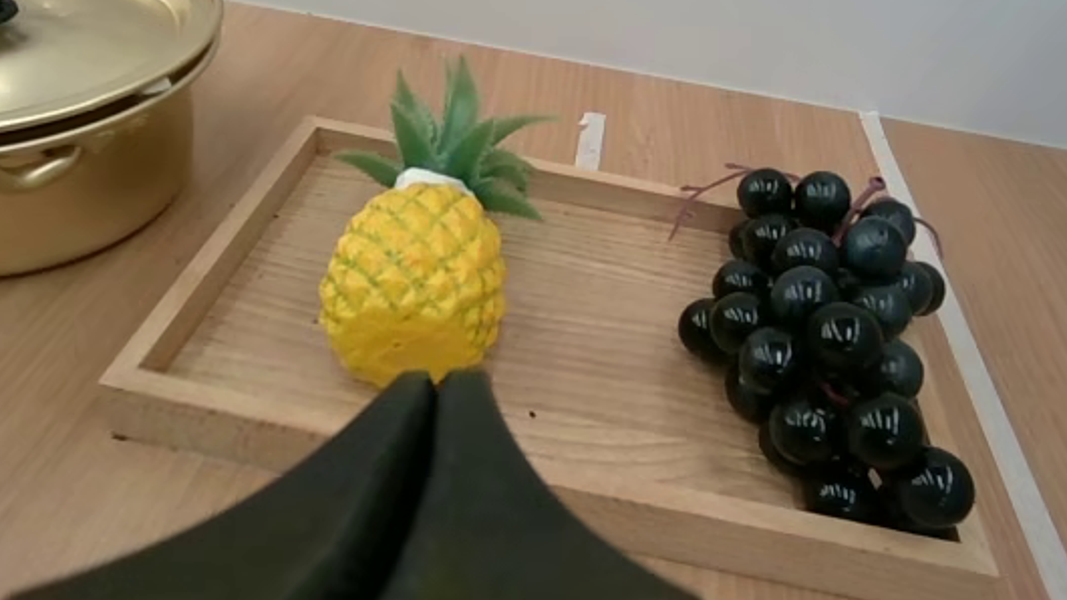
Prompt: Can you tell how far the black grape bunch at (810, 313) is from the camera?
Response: 24.1 cm

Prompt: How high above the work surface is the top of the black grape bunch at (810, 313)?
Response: 6.8 cm

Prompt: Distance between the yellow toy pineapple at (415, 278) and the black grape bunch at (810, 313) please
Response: 12.1 cm

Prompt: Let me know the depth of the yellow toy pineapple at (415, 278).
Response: 22.6 cm

